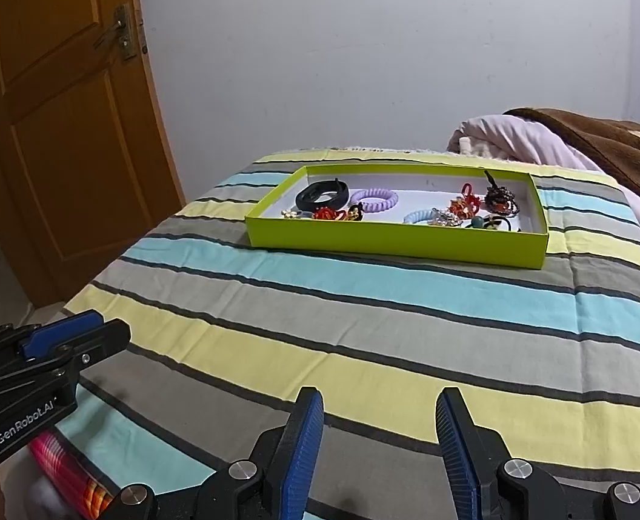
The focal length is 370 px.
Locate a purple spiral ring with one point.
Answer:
[375,199]

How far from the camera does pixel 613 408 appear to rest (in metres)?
0.151

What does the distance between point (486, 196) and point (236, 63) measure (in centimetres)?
120.5

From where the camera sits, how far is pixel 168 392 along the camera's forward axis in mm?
231

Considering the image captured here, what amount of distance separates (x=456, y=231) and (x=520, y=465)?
235 mm

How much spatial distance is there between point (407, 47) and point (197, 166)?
931 mm

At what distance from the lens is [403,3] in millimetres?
1120

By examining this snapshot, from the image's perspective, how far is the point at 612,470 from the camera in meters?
0.123

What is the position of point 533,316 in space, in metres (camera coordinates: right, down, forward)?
(0.149, 0.037, 0.229)

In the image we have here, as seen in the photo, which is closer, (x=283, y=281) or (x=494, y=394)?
(x=494, y=394)

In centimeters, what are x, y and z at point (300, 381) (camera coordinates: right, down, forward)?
(-1.3, 7.4, 22.2)

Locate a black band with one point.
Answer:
(326,193)

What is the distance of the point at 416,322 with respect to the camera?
24.8cm

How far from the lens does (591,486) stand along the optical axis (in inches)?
4.75

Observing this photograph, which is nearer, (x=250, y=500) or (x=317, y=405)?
(x=250, y=500)

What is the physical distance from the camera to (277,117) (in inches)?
53.27

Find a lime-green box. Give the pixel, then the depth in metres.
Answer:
(392,244), 0.312 metres

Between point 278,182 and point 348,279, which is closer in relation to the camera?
point 348,279

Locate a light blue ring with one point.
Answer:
(421, 215)

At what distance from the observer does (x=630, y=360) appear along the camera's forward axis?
173mm

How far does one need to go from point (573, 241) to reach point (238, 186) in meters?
0.446
